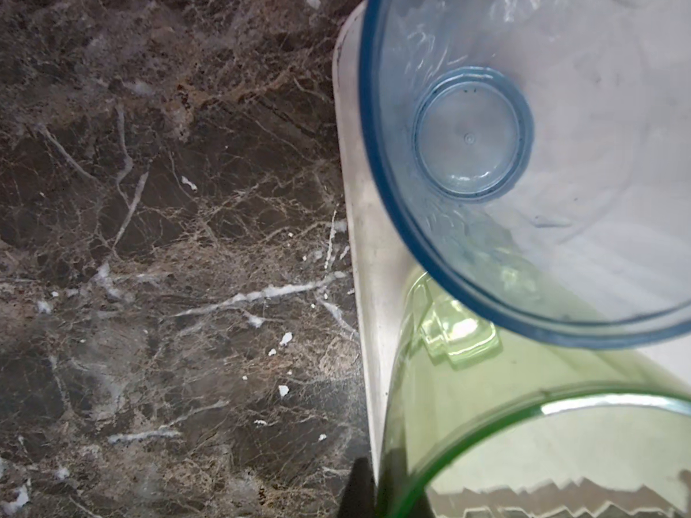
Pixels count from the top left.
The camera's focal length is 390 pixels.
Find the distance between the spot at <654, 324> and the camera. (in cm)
The spot at <654, 324> sits about 6.3 cm away.
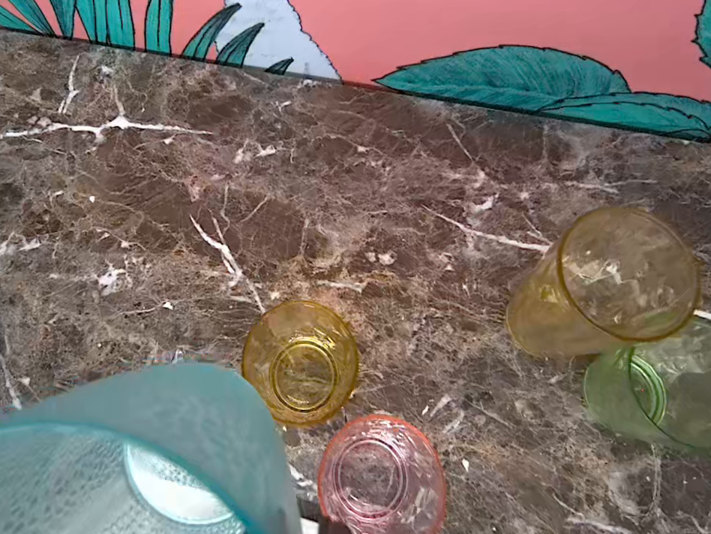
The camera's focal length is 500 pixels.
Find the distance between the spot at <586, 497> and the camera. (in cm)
The spot at <586, 497> sits about 43.4 cm away.
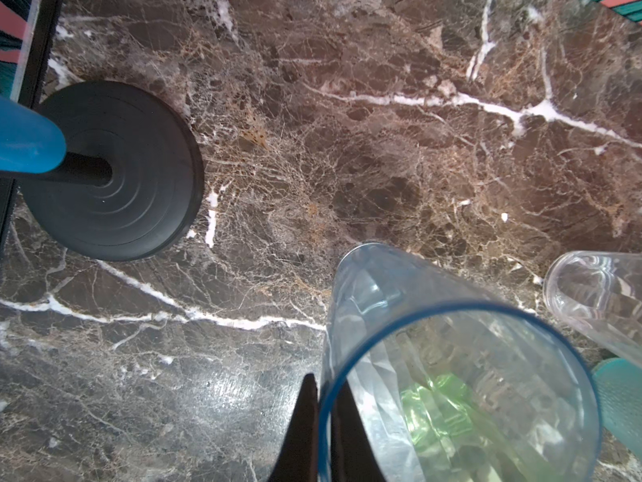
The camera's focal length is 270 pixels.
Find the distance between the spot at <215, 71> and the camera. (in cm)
The spot at <215, 71> sits about 19.0 cm away.
